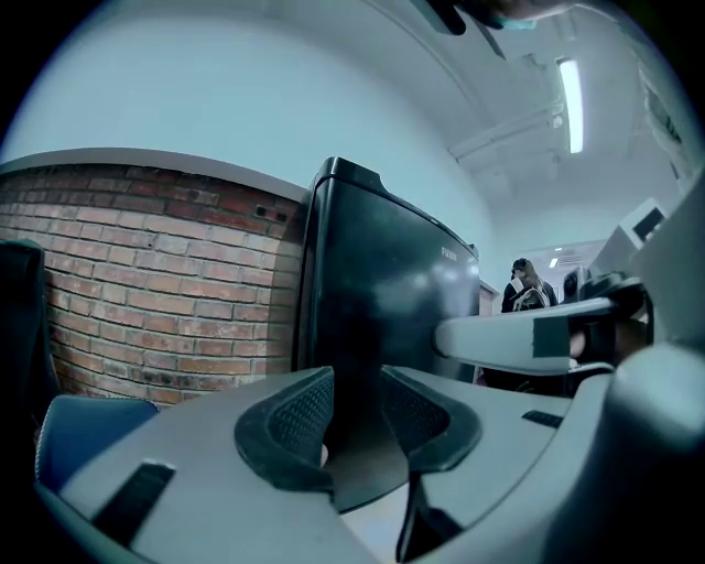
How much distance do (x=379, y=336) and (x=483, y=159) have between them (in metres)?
2.82

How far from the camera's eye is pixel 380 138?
730 millimetres

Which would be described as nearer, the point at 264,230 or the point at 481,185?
the point at 264,230

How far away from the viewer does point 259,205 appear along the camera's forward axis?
1.676ft

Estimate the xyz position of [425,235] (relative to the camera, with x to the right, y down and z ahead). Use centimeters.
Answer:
(9.5, -6.5, 21.0)

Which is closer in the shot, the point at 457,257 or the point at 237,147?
the point at 457,257

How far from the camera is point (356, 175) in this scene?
0.16 meters

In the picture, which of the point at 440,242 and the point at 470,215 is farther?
the point at 470,215

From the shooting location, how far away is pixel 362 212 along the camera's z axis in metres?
0.16

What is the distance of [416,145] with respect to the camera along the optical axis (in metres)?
0.96

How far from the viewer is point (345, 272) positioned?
0.487ft

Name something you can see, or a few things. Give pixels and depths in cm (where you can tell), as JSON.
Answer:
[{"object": "brick wall", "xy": [154, 288]}, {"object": "dark fridge", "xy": [384, 296], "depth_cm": 15.8}]

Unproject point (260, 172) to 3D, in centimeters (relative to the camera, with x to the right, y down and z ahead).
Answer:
(-27.7, -32.6, 39.6)

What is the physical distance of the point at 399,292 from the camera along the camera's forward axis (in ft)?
0.56

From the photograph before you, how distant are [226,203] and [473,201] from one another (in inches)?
91.90

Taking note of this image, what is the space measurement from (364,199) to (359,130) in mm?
818

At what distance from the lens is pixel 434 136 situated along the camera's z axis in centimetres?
123.0

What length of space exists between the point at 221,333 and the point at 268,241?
335 mm
